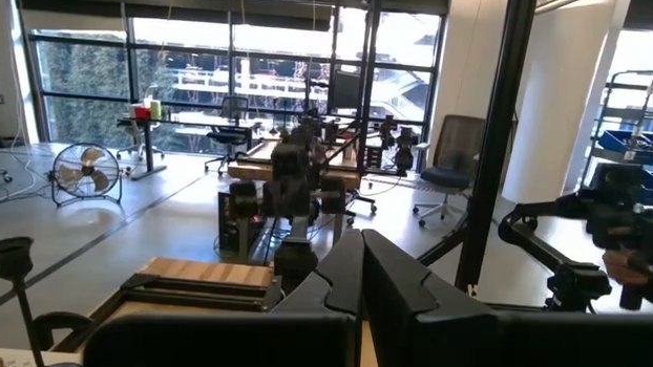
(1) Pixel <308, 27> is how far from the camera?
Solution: Its depth is about 417.3 cm.
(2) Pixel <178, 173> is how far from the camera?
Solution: Its depth is about 451.0 cm.
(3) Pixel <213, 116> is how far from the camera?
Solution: Its depth is about 449.1 cm.
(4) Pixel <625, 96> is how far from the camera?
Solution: Its depth is about 383.6 cm.
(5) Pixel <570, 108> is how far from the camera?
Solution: Its depth is about 367.9 cm.
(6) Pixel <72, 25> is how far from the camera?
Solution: Its depth is about 436.4 cm.
